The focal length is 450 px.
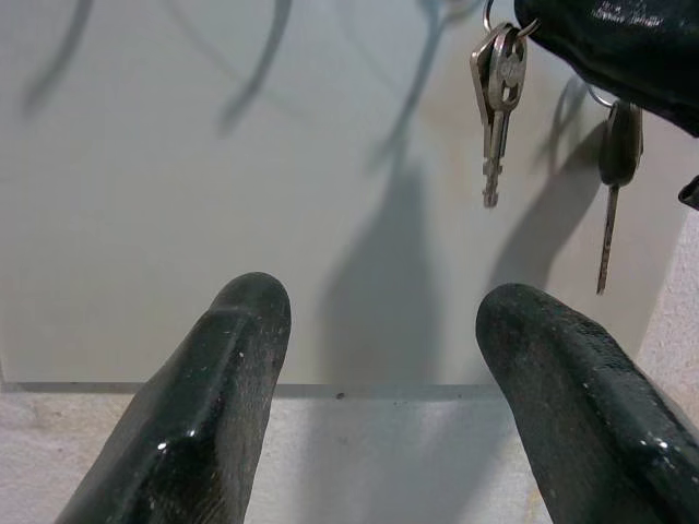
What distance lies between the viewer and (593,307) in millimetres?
220

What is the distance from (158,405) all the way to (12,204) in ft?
0.502

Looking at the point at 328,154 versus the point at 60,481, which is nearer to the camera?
the point at 328,154

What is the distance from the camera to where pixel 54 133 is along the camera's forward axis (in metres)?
0.160

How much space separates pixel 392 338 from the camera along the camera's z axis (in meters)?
0.211

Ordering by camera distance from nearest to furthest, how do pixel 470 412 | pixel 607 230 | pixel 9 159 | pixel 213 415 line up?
pixel 213 415 < pixel 9 159 < pixel 607 230 < pixel 470 412

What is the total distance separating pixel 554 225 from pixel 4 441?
10.73 inches

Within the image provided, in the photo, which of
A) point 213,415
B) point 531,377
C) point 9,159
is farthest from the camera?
point 9,159

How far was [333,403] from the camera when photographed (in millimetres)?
225

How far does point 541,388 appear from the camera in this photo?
7.7 cm

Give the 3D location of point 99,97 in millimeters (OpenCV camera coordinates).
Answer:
(-91, -57, 158)

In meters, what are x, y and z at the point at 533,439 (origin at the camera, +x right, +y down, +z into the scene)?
(0.032, 0.033, 0.080)

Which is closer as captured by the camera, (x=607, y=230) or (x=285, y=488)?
(x=607, y=230)

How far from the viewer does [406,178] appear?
0.183 m

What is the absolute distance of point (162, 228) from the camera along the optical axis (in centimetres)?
17.7

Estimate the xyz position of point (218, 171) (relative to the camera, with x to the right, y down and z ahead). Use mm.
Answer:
(-53, -33, 172)

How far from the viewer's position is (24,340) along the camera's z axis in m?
0.188

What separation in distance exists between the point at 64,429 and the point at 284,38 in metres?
0.202

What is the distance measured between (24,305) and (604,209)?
0.251m

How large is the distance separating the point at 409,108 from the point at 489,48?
45 mm

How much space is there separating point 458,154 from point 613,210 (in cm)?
7.4

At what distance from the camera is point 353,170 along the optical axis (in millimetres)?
179
